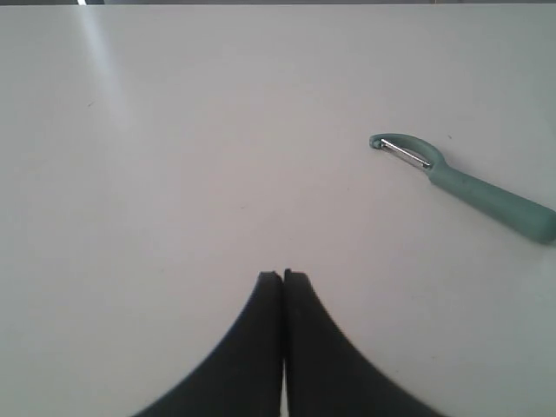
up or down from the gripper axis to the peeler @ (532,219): down
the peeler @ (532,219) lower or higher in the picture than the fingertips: higher
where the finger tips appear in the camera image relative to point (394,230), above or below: below
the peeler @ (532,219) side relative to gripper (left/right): right
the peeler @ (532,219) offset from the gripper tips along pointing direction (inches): 6.4
